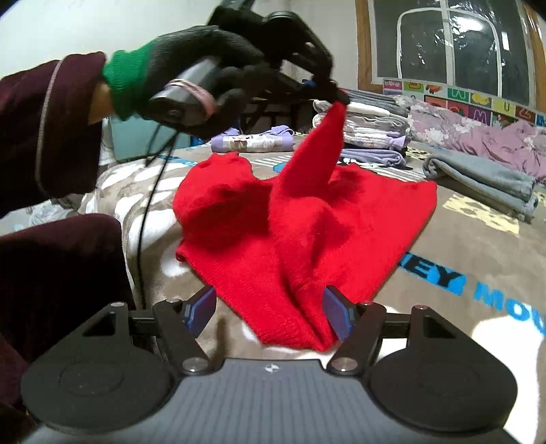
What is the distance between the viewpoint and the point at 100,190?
18.85 inches

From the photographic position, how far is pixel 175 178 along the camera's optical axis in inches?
16.57

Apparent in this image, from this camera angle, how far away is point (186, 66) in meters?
0.164

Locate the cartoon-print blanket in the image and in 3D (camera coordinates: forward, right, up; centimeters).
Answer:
(478,260), at (19.2, 21.2, -3.0)

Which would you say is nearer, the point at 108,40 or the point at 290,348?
the point at 290,348

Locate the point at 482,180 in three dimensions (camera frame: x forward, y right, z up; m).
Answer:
(0.326, 0.375, 0.087)

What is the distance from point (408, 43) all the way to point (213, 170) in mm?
1836

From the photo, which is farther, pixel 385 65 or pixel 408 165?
pixel 385 65

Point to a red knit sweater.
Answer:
(307, 232)

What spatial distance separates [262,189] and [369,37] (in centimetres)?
202.6

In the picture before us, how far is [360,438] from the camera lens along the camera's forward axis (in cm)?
3.2

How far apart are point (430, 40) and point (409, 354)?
202.0cm

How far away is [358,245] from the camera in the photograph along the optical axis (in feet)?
0.695

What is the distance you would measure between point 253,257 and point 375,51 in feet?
6.829

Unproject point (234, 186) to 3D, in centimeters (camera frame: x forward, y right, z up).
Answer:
(33.6, -4.6, 5.8)

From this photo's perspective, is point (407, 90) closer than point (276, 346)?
No

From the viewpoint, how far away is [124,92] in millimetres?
151

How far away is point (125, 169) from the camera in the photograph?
0.539m

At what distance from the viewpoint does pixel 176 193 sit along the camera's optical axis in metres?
0.343
